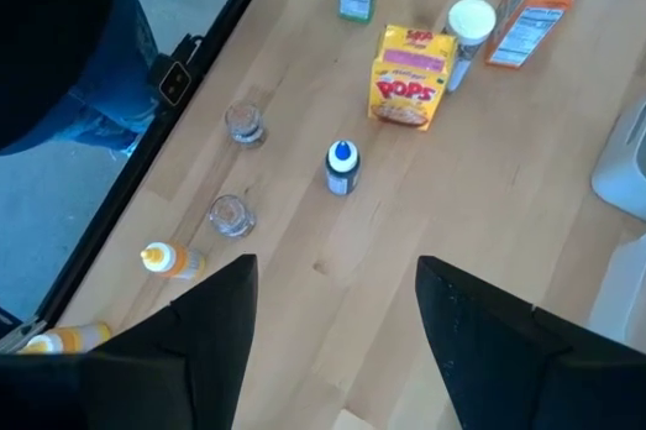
Were the photo reflected across its horizontal midline, where would the orange box located at 534,5 end up, left or right? Answer: right
Which way should the camera pan to push the orange box located at 534,5 out of the frame as quickly as possible: right or left? Answer: left
